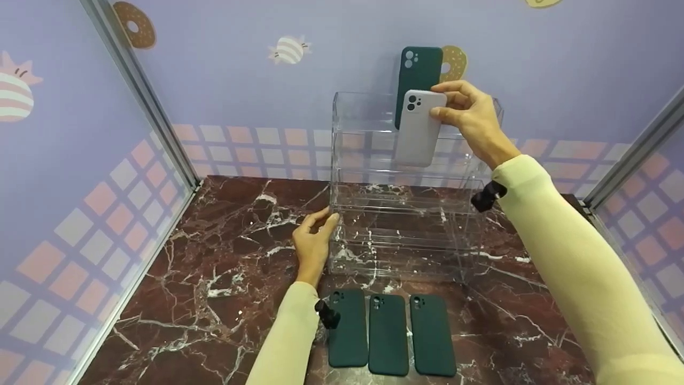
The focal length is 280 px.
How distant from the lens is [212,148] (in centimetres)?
81.6

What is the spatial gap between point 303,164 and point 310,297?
17.40 inches

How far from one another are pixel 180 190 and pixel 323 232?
0.56 metres

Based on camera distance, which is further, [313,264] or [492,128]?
[313,264]

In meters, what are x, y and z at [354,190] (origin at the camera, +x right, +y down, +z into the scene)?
(0.030, -0.023, 0.831)

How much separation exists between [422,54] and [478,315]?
0.53m

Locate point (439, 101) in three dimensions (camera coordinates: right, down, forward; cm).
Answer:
(16.6, -16.8, 48.9)

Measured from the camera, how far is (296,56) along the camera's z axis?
0.61 meters

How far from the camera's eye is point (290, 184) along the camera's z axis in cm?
85.0

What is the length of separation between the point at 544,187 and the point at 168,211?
0.89 m

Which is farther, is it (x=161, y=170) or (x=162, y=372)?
(x=161, y=170)

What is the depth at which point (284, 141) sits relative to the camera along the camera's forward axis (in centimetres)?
77.2

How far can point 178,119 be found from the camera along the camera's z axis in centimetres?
75.1

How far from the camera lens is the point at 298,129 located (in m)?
0.75

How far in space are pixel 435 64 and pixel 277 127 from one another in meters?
0.42

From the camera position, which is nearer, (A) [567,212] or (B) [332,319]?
(A) [567,212]

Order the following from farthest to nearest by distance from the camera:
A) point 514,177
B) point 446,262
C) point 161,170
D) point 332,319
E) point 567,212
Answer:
point 161,170 → point 446,262 → point 332,319 → point 514,177 → point 567,212

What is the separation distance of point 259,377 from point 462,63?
0.68 m

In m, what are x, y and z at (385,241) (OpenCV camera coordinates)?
(0.103, 0.110, 0.711)

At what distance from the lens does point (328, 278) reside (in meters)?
0.64

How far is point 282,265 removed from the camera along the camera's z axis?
2.170ft

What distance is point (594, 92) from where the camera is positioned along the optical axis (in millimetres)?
667

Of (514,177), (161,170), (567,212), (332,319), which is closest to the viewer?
(567,212)
